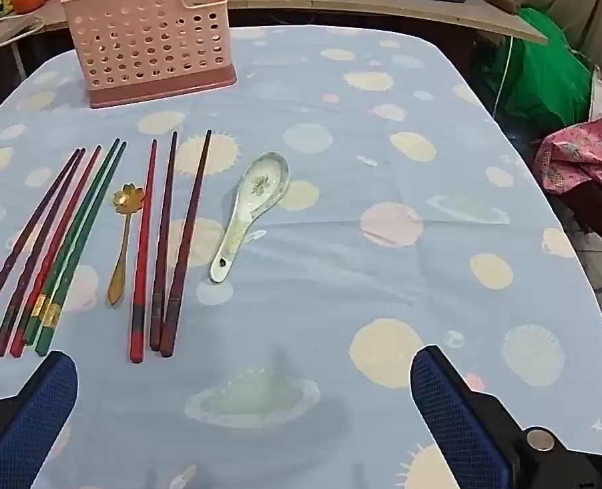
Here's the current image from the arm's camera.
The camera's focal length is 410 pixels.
From the camera, how far is pixel 472,416? (in millimetres) Leave out the unit. -> 81
What is the distance between the camera and pixel 366,291? (in millimetres) Leave out the unit. -> 274
Quick one: pixel 161,434 or pixel 315,233, which is farther out from the camera? -> pixel 315,233
Pixel 523,202 or pixel 457,332: which one is nearer the camera? -> pixel 457,332
Find the real distance, not the image one, between pixel 161,434 and pixel 472,416. (in millimetres) Leave out the unit. -> 181
Pixel 584,241: less than 2000 millimeters from camera? True or false? -> True.
